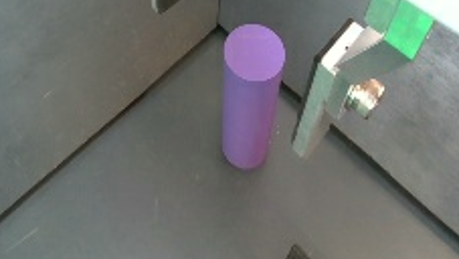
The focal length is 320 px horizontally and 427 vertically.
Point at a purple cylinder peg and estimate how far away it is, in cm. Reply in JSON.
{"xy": [253, 53], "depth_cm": 25.9}
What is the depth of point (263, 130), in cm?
28.5
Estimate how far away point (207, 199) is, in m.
0.31
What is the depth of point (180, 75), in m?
0.38
